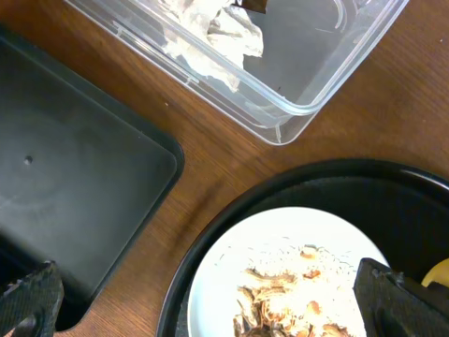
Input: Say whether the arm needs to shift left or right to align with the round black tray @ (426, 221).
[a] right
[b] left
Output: [a]
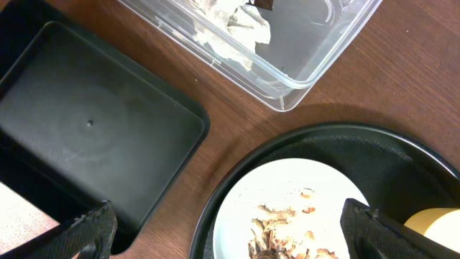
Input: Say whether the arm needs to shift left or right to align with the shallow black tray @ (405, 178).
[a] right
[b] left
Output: [a]
